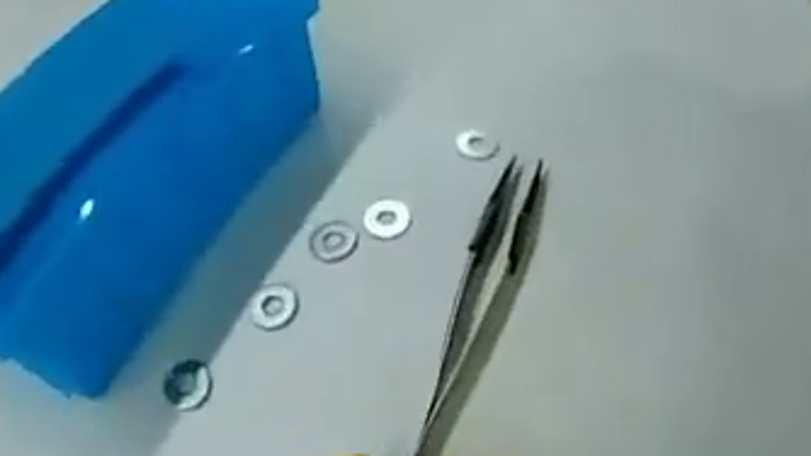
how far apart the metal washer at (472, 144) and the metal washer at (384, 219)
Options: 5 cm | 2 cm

5 cm

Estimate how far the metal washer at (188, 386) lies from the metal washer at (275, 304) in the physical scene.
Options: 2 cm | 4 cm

4 cm

